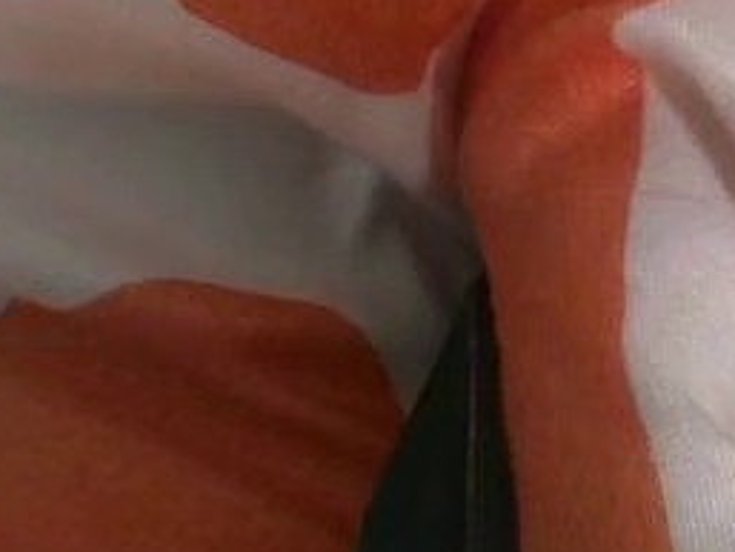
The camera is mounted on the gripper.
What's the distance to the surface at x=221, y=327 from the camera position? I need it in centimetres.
It's 9.1 cm away.
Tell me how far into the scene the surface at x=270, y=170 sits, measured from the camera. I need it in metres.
The camera is 0.087 m from the surface at x=270, y=170.
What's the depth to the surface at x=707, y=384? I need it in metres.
The surface at x=707, y=384 sits about 0.062 m away.
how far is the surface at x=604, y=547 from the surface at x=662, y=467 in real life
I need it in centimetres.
They're about 0.5 cm apart.
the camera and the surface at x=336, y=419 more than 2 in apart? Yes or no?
yes
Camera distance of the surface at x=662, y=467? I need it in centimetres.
6.1 cm.
